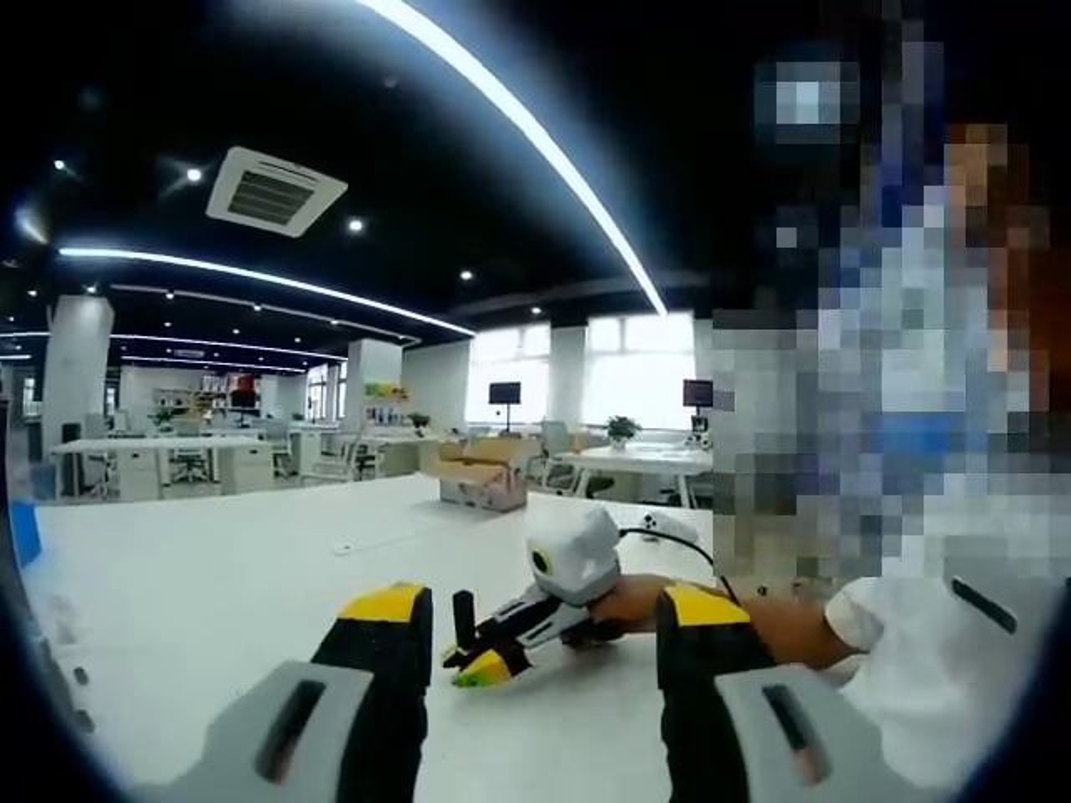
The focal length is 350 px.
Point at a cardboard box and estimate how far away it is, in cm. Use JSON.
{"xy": [481, 475], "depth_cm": 88.7}
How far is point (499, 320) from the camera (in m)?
5.719
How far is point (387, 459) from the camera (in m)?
4.157
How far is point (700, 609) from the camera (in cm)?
7.6
